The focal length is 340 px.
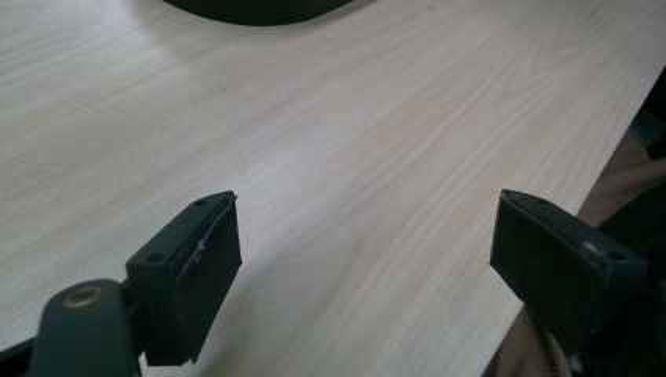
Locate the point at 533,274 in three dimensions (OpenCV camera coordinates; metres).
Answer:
(0.048, 0.020, 0.081)

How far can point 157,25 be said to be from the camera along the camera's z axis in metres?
0.17

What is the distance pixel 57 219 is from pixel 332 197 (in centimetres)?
10.5

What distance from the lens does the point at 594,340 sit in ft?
0.22

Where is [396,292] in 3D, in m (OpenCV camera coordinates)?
(0.026, 0.043, 0.140)

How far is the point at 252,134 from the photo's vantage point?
0.16 m

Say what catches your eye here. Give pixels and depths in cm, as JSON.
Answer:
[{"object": "worktop", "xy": [338, 134], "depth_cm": 16.9}]

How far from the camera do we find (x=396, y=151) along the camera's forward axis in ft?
0.57

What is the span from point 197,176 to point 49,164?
5.4 centimetres

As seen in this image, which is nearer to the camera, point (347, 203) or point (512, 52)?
point (347, 203)

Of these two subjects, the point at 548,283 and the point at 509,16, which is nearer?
the point at 548,283

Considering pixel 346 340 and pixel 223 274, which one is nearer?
pixel 223 274

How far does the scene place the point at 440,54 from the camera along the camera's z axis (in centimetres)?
21.5

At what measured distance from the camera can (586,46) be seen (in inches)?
10.29

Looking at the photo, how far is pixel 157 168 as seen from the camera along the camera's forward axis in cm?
13.9

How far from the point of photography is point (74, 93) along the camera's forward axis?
0.14m

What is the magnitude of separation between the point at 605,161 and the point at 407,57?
0.14 m

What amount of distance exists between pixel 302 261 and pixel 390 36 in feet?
0.49
